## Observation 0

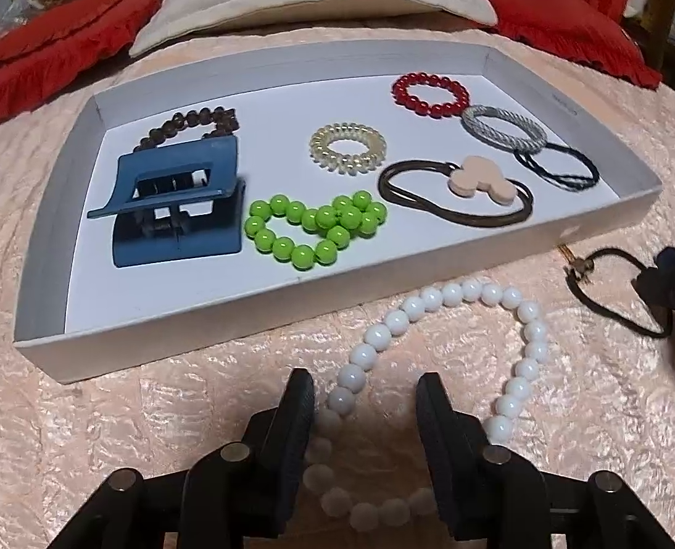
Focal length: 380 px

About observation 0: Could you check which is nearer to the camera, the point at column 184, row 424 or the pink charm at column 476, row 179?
The point at column 184, row 424

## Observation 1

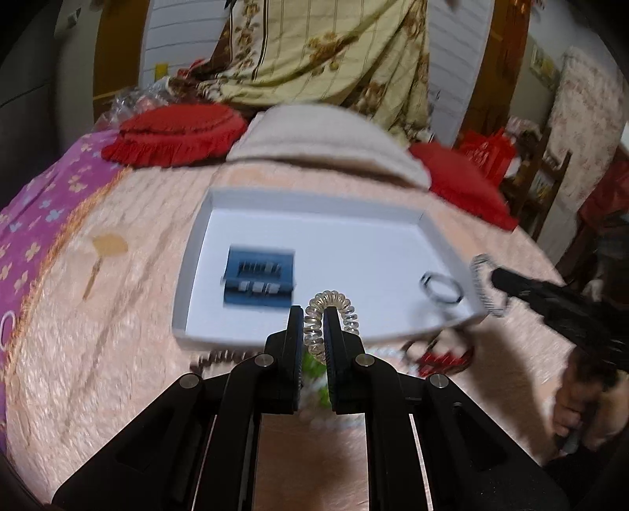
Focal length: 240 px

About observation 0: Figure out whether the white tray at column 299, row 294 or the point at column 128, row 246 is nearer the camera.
The white tray at column 299, row 294

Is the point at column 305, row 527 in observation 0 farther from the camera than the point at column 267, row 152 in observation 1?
No

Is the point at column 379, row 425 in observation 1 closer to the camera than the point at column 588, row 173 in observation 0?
Yes

